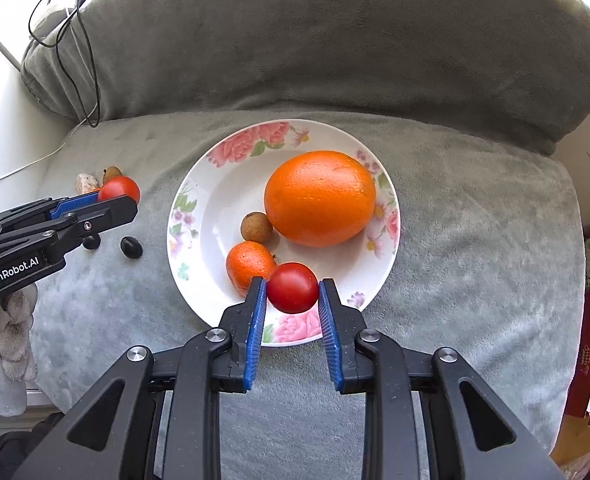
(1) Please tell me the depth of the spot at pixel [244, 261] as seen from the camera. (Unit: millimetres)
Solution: 170 millimetres
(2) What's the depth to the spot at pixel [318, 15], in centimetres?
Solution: 15.4 centimetres
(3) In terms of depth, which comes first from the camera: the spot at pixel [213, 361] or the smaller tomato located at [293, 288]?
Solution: the spot at pixel [213, 361]
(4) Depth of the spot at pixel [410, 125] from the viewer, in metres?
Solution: 0.220 metres
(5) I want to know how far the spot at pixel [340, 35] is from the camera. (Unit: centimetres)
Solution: 17.0 centimetres
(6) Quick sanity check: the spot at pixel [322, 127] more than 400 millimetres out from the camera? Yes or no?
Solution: no
